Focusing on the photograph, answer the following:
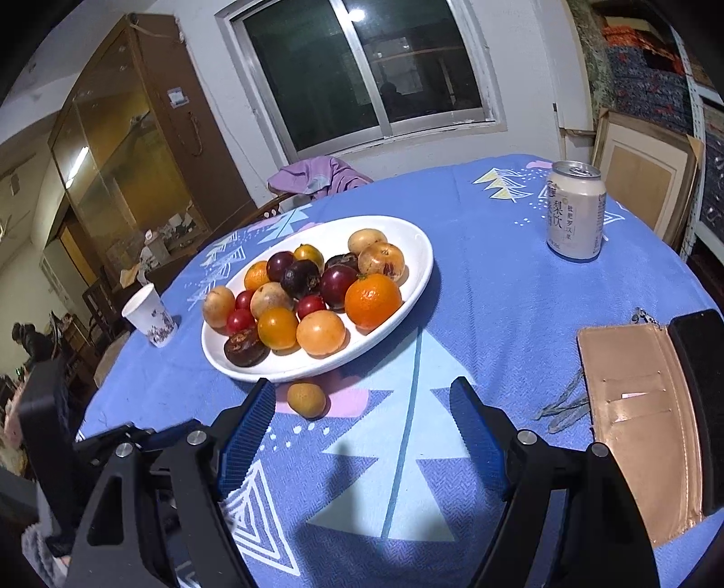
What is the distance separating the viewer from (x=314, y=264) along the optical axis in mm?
278

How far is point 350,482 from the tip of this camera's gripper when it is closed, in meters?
0.073

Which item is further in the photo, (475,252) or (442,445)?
(475,252)

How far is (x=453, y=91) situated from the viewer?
39.43 inches

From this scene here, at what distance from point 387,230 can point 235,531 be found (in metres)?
0.332

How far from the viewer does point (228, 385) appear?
244 millimetres

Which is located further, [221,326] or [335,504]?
[221,326]

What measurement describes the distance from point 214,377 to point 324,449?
0.526 feet

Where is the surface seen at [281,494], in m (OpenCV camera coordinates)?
(-0.055, 0.124, 0.150)

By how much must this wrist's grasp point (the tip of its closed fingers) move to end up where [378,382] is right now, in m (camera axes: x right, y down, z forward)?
(0.010, 0.018, 0.069)

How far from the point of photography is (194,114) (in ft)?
3.000

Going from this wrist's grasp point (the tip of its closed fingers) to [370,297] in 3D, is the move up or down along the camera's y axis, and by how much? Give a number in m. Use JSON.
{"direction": "up", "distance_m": 0.045}

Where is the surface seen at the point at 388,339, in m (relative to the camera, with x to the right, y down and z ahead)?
(0.020, 0.025, 0.227)

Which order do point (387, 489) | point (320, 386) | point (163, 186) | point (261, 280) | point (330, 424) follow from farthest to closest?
1. point (163, 186)
2. point (261, 280)
3. point (320, 386)
4. point (330, 424)
5. point (387, 489)

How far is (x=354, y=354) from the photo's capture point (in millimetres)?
192

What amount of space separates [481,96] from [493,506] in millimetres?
1511

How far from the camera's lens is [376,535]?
0.384 feet

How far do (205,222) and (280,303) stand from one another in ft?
3.628

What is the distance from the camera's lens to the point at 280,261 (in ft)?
0.923

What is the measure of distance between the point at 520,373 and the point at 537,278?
107 mm

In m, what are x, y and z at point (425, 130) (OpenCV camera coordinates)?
(0.306, -0.884, 1.152)

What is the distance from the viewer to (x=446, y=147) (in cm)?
110.9

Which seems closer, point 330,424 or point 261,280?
point 330,424

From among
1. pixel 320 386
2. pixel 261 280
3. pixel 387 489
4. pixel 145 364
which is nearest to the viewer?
pixel 387 489

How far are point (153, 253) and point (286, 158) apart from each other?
87.5cm

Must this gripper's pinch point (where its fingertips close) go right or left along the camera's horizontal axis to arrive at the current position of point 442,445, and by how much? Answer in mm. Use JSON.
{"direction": "right", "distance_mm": 46}

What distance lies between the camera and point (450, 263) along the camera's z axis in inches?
10.89
